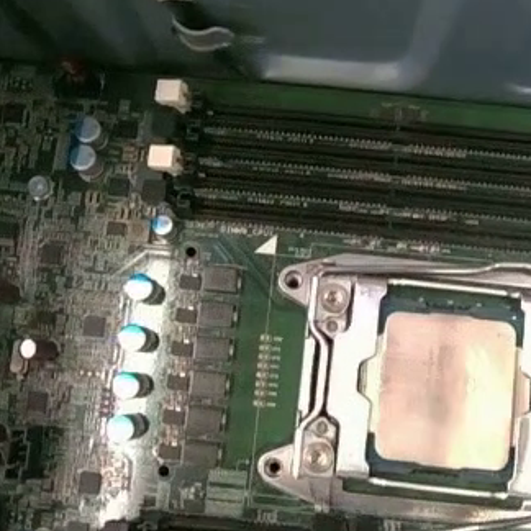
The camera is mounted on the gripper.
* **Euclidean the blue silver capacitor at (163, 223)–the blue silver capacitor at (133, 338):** 3.5cm
